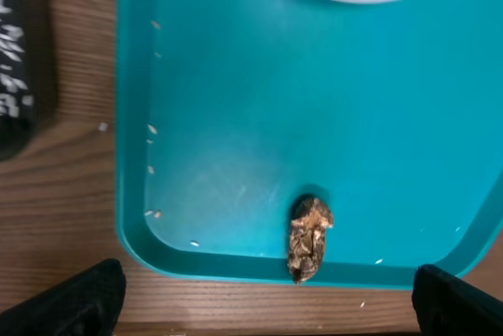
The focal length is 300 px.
To bring the fingertips to the teal tray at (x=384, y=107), the gripper must move 8cm to the right, 2cm up and 13cm forward.
